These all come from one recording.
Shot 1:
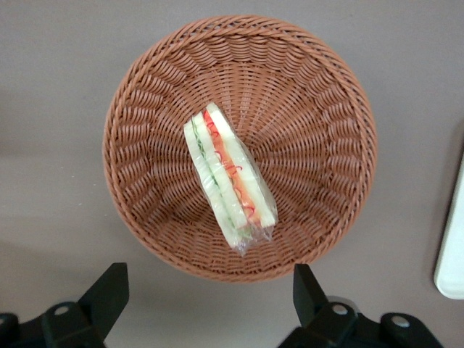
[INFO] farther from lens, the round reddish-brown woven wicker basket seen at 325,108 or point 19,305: Point 19,305.
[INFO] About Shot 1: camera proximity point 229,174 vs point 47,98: Point 229,174.
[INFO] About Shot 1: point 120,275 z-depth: 13.9 cm.
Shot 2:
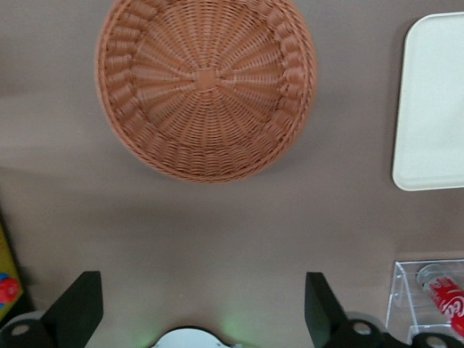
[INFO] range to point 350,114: 52.2 cm.
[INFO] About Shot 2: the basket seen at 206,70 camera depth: 48.8 cm.
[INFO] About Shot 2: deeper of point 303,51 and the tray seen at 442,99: The tray seen at 442,99.
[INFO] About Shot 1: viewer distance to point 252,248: 36.3 cm.
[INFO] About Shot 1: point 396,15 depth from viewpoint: 30.7 cm.
